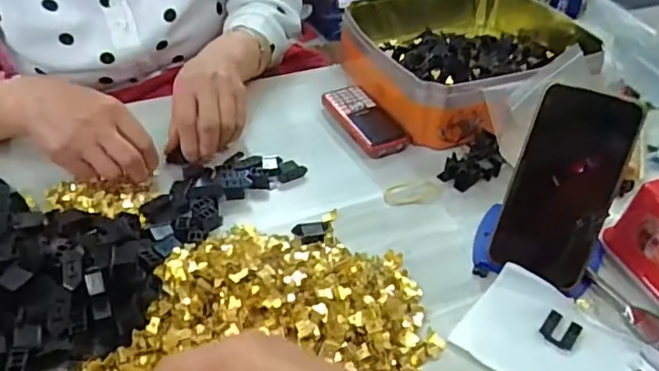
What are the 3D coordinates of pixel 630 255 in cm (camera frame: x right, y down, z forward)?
(24.9, 5.8, 46.4)

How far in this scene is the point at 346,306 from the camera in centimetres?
40.2

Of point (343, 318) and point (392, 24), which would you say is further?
point (392, 24)

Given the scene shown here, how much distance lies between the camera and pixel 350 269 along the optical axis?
0.436 m

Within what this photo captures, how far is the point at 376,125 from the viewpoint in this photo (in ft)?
2.077

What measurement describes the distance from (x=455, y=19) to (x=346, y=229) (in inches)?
18.72

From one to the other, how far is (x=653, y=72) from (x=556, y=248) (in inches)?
16.14

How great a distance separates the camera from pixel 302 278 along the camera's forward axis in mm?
421

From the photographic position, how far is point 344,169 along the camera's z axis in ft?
1.913

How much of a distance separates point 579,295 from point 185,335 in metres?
0.314

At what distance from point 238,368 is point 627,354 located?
0.963ft

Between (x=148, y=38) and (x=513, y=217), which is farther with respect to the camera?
(x=148, y=38)

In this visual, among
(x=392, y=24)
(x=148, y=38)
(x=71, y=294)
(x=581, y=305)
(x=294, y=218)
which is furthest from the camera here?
(x=392, y=24)

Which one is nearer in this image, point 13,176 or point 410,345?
point 410,345

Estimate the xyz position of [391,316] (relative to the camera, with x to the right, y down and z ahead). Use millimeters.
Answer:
(47, 98, 418)

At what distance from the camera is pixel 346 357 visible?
378 mm

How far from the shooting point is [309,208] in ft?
1.769

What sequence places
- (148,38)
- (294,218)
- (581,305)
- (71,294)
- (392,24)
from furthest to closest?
(392,24) → (148,38) → (294,218) → (581,305) → (71,294)

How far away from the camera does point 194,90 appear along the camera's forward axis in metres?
0.558

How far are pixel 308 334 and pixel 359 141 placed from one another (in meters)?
0.274

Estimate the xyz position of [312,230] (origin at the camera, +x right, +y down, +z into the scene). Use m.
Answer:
(-0.015, 0.040, 0.494)

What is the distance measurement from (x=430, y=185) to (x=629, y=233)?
0.185 metres

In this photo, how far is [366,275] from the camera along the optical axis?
1.417 ft
